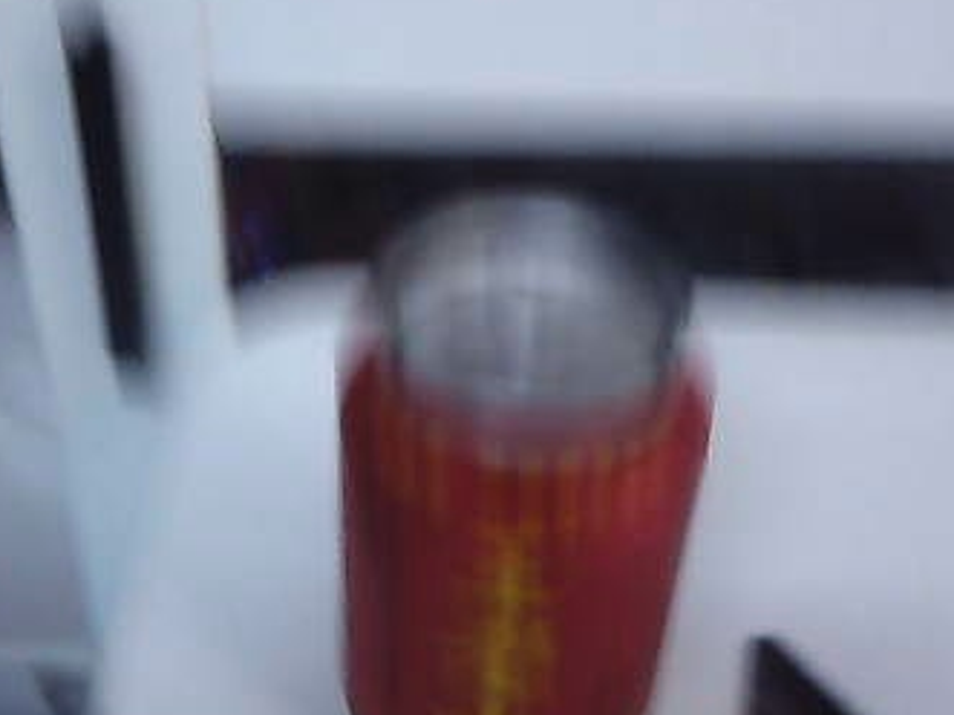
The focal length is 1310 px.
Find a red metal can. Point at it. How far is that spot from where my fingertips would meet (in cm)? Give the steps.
Where the fingertips would meet: at (228, 693), depth ≈ 9.6 cm
Red metal can: at (523, 402), depth ≈ 20.9 cm
Ahead = object depth − fingertip depth = 20.9 − 9.6 = 11.3 cm
Right of the fingertips ≈ 3.6 cm
Down from the fingertips ≈ -0.2 cm
Distance = √(ahead² + right² + down²) = √(11.3² + 3.6² + (-0.2)²) = 11.9 cm
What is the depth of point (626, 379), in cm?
21.0
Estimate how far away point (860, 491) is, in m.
0.336
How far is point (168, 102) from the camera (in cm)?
40.1
